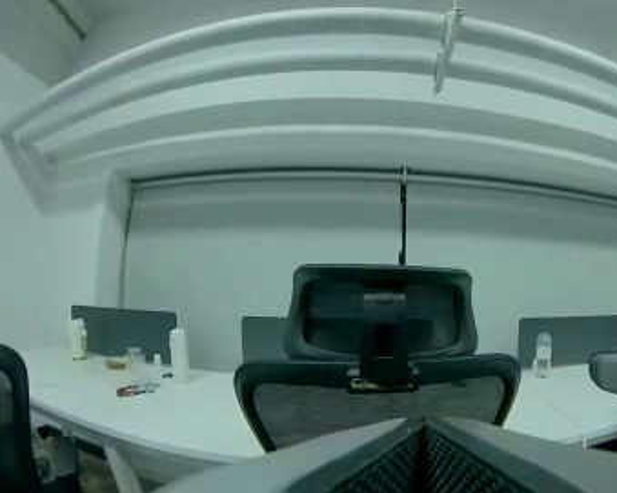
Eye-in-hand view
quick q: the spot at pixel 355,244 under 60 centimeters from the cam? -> Nope.
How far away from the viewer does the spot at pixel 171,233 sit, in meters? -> 1.653 meters.
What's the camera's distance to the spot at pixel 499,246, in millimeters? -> 1221 millimeters.
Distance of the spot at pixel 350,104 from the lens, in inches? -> 48.8 inches.
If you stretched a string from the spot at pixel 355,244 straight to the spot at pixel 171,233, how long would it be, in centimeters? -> 105.6 centimeters.
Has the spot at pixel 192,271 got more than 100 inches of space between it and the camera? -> Nope.
